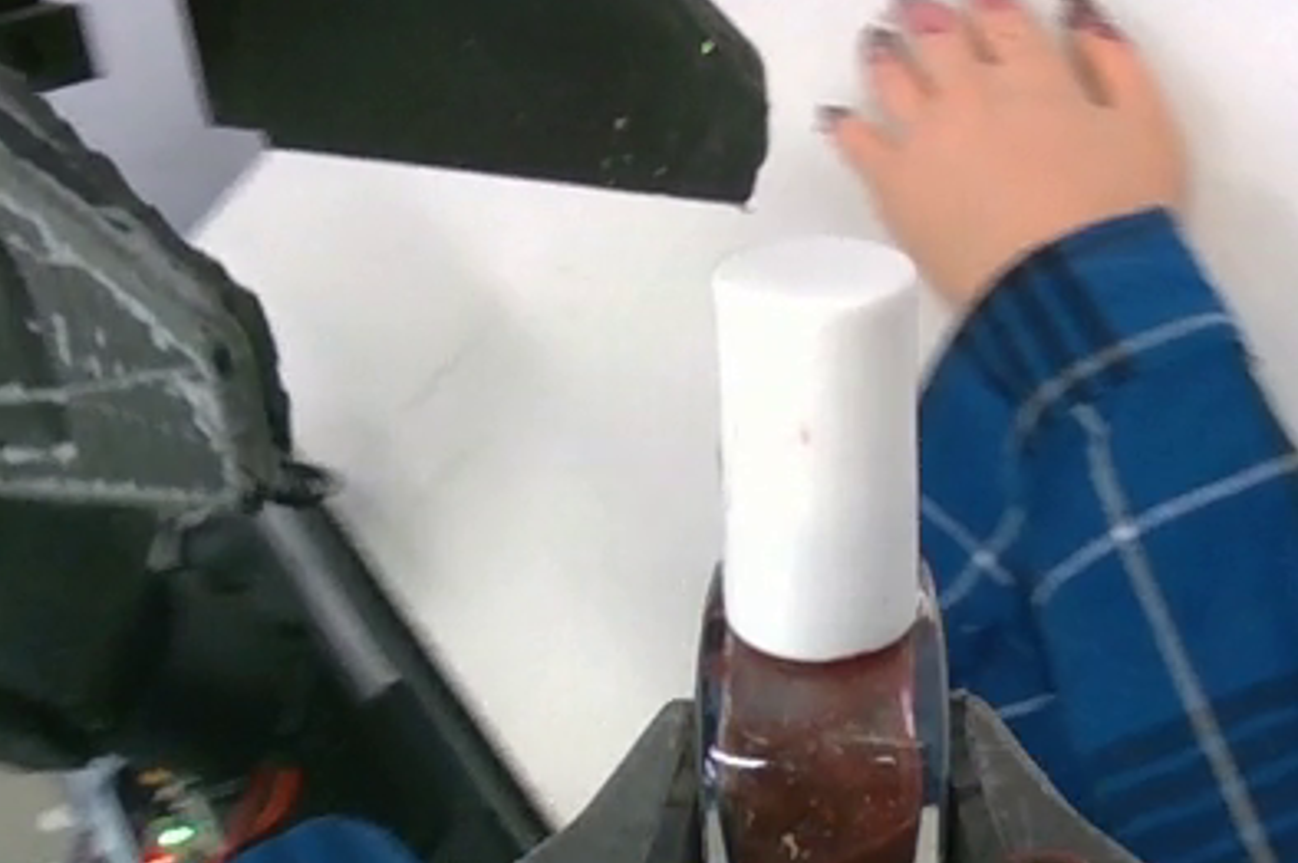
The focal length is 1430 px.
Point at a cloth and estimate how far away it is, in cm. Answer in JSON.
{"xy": [1197, 673], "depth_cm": 30.2}
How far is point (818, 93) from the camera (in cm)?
49.5
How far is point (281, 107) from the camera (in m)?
0.167
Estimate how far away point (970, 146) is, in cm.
39.8
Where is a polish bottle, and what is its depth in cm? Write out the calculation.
Location: (818, 640)
Edge pixels: (703, 635), (940, 635)
Size in pixels = 940 - 703 = 237 px
Real size: about 2.0 cm
Distance = focal length * real size / size in pixels = 1430 * 2.0 / 237 = 12.1 cm
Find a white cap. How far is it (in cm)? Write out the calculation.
Location: (818, 294)
Edge pixels: (817, 238), (817, 660)
Size in pixels = 660 - 238 = 422 px
Real size: about 3.2 cm
Distance = focal length * real size / size in pixels = 1430 * 3.2 / 422 = 10.8 cm
